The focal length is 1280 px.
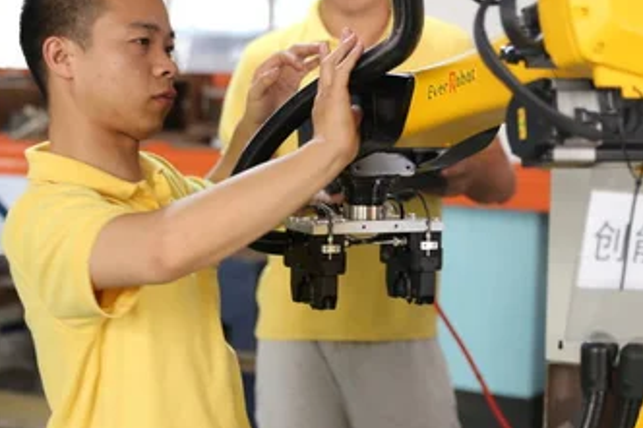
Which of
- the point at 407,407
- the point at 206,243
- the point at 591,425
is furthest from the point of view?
the point at 407,407

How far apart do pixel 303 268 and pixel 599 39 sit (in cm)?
61

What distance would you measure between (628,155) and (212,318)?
82 cm

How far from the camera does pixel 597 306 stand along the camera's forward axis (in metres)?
2.30

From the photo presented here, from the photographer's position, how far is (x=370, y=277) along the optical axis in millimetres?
2562

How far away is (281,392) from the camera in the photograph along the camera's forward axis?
8.52ft

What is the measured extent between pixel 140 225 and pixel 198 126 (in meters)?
3.67

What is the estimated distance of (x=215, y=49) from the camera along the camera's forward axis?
22.2 feet

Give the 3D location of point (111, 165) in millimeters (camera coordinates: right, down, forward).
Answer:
(-297, -68, 1805)

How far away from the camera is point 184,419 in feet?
5.61

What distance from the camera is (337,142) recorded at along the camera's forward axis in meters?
1.45

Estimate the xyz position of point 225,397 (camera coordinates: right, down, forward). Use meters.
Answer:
(-0.13, 0.26, 1.78)

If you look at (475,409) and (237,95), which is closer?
(237,95)

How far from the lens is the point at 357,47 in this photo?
4.99ft

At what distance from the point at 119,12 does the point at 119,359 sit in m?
0.47

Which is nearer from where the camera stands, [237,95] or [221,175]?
[221,175]

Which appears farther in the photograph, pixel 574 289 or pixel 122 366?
pixel 574 289

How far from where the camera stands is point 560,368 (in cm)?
242

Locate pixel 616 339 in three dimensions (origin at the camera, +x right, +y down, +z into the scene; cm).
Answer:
(53, 23, 229)

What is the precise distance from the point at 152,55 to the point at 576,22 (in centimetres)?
81

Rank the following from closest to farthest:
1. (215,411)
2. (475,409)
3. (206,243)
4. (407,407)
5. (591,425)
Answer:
(206,243)
(215,411)
(591,425)
(407,407)
(475,409)

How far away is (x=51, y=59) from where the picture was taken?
1.78 meters

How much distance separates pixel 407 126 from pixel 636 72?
44cm
